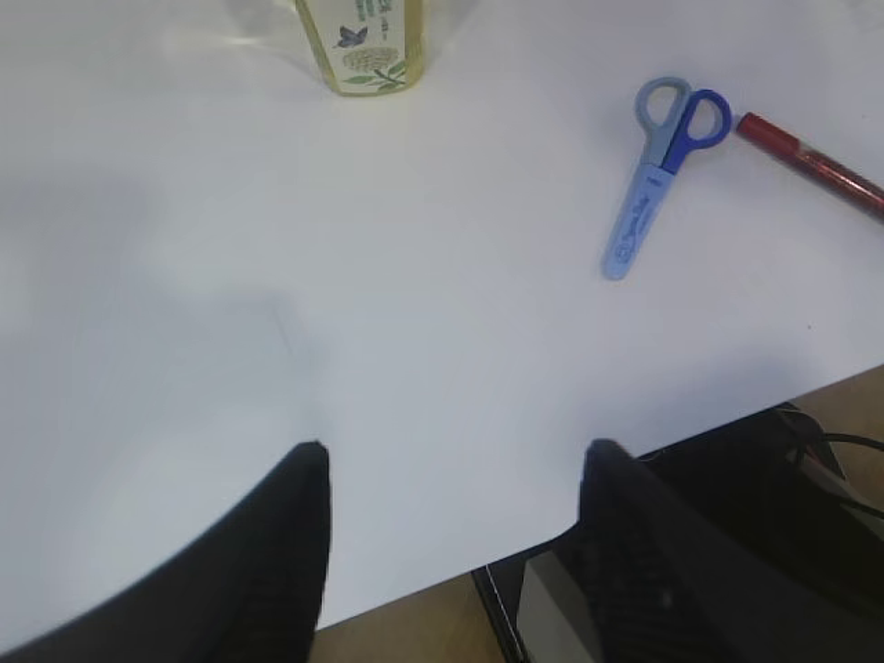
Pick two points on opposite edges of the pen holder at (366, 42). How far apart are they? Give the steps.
True size ~ 5.8 cm
Opposite edges: (312, 48), (423, 48)
Apparent size = 423 - 312 = 111 px
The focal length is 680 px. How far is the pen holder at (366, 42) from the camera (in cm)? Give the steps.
Distance = focal length * true size / apparent size = 680 * 5.8 / 111 = 35.5 cm
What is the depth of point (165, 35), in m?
0.40
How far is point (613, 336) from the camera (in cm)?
38.2
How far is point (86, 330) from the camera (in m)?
0.38
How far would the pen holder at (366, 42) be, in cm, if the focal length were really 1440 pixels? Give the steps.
Distance = focal length * true size / apparent size = 1440 * 5.8 / 111 = 75.2 cm
